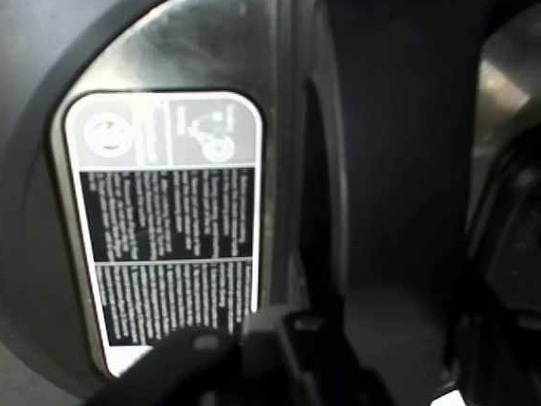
Could you estimate how far the spot at (333, 188) is from the camera? Reply in plain English.
It's roughly 13.5 cm from the lens.
Could you estimate how far the spot at (208, 98) is from the camera? Reply in plain English.
It's roughly 15.4 cm from the lens.
Could you estimate how far the spot at (388, 246) is from the camera? Reply in plain English.
It's roughly 13.8 cm from the lens.
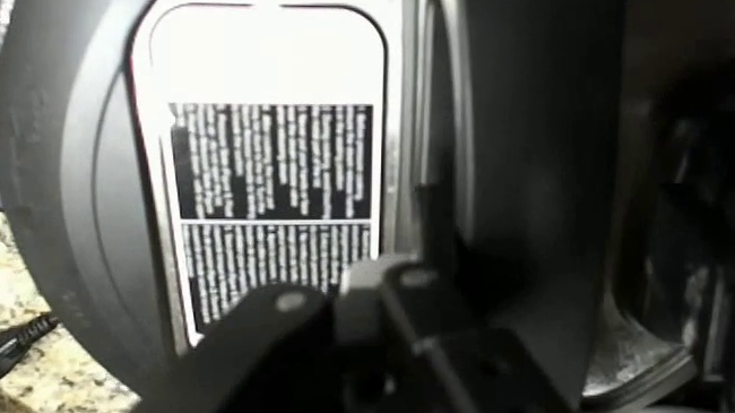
Could you estimate how far the spot at (283, 256) is from the camera? Reply in plain English.
It's roughly 18.8 cm from the lens.
Could you estimate how far the spot at (716, 301) is from the camera? Reply in plain English.
It's roughly 14.3 cm from the lens.
Could you estimate how far the spot at (161, 175) is from the camera? Reply in plain English.
It's roughly 17.9 cm from the lens.
